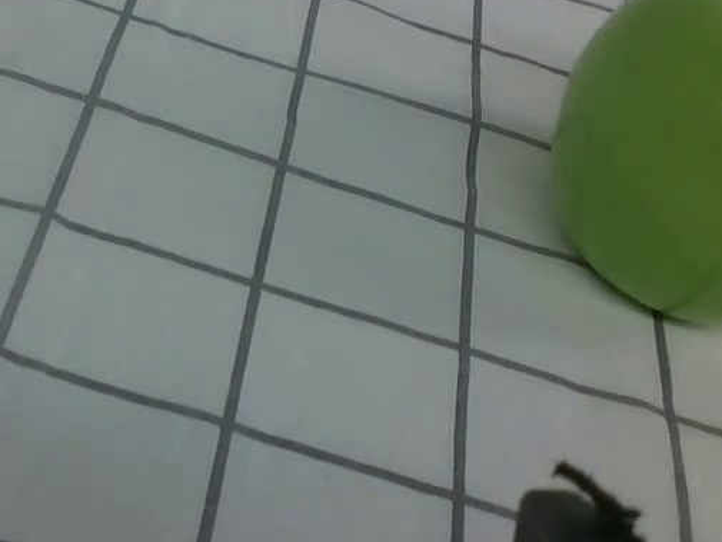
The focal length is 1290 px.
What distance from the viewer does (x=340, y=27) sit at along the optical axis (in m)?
0.36

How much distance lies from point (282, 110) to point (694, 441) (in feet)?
0.41

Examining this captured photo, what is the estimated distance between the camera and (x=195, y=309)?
274mm

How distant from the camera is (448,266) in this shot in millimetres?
312

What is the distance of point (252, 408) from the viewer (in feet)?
0.86

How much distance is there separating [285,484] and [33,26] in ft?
0.45

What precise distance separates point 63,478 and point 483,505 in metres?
0.09

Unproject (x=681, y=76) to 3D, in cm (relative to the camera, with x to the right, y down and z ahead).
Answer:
(6.7, -4.2, 28.9)

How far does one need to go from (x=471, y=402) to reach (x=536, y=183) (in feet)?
0.27

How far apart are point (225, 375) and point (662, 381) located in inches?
4.22

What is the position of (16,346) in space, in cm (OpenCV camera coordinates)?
(-6.8, 1.5, 25.1)

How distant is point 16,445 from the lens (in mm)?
236

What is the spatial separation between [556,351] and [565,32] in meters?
0.13

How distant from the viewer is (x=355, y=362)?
0.923 feet

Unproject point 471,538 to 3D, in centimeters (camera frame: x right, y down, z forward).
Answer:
(2.1, 5.3, 26.2)

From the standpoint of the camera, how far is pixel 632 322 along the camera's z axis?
322 mm

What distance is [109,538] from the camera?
231 millimetres

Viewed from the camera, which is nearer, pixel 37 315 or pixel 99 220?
pixel 37 315

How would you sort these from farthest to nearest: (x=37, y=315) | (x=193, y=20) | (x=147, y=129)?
(x=193, y=20) > (x=147, y=129) > (x=37, y=315)

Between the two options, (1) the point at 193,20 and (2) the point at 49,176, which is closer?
(2) the point at 49,176

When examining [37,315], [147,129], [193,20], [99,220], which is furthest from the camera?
[193,20]

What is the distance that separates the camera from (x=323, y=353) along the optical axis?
10.99 inches

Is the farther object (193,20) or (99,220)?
(193,20)
